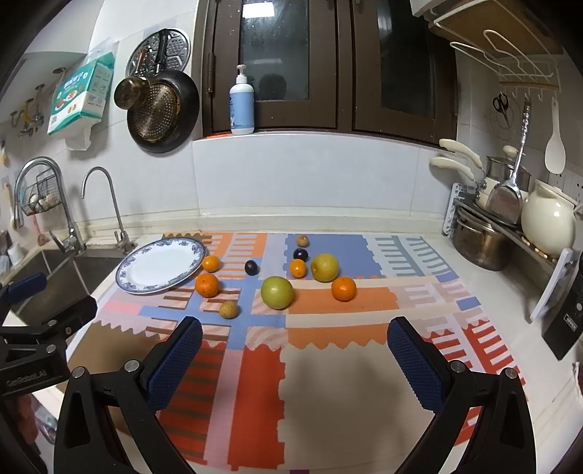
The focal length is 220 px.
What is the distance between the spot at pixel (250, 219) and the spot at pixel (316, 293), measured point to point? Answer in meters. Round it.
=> Roughly 0.29 m.
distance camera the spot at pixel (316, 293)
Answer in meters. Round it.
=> I'd estimate 0.36 m.
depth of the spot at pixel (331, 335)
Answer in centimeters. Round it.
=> Roughly 29 cm from the viewpoint.
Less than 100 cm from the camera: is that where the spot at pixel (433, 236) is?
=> Yes
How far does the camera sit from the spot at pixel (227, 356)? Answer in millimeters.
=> Maybe 254 mm.
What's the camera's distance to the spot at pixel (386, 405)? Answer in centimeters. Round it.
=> I'd estimate 19 cm.
